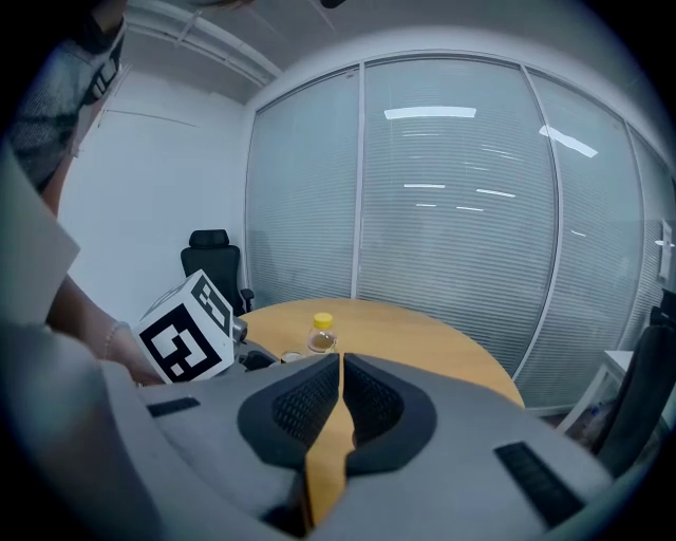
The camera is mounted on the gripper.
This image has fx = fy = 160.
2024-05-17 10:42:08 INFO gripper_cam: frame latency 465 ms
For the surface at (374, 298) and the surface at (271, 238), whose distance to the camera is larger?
surface at (271, 238)
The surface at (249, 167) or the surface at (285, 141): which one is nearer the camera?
surface at (285, 141)
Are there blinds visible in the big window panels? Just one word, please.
Yes
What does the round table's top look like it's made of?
The tabletop looks like light-coloured wood or a wood-effect laminate.
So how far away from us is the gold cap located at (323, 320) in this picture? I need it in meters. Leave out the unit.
0.322
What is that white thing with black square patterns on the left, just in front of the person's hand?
A cube with printed markers
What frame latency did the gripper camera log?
The log gives a frame latency of 465 ms.
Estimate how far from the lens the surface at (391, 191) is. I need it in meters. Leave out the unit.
0.750
